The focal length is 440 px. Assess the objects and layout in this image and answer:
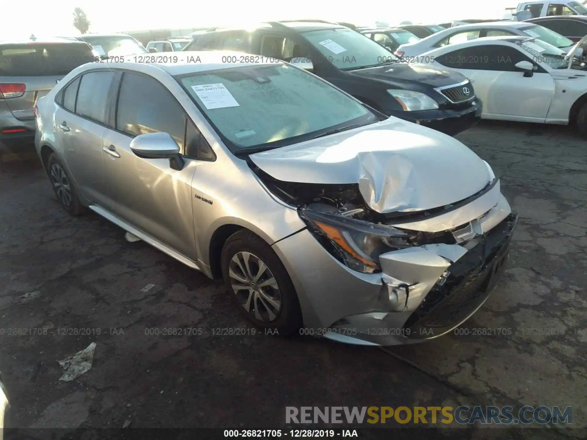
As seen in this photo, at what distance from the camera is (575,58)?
21.6ft

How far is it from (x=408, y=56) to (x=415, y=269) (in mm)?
7366

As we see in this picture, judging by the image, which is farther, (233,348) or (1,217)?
(1,217)

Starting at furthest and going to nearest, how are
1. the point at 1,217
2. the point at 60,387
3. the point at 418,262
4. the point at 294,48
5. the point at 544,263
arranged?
1. the point at 294,48
2. the point at 1,217
3. the point at 544,263
4. the point at 60,387
5. the point at 418,262

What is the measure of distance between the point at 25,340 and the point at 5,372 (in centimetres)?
27

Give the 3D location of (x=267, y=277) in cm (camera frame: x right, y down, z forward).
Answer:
(-15, 33, 250)

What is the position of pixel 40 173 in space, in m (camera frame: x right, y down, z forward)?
(-3.51, -0.65, 6.11)

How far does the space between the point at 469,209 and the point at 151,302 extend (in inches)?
87.5

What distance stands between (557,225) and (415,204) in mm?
2377

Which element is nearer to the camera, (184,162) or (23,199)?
(184,162)

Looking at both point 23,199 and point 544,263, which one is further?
point 23,199

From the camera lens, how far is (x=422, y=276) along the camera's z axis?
2090mm

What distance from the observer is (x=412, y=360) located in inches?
98.6

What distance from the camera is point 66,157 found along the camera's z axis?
13.4 ft

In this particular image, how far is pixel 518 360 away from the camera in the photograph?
97.0 inches

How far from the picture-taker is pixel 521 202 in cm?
435

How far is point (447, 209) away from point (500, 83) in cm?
531

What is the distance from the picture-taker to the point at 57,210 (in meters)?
4.82

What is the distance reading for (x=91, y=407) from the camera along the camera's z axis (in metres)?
2.34

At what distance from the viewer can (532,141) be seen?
20.8 feet

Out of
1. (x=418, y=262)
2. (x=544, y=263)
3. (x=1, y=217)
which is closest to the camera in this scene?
(x=418, y=262)

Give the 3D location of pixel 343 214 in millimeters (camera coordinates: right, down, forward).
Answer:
(261, -28, 2283)

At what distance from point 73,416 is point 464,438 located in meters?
1.97
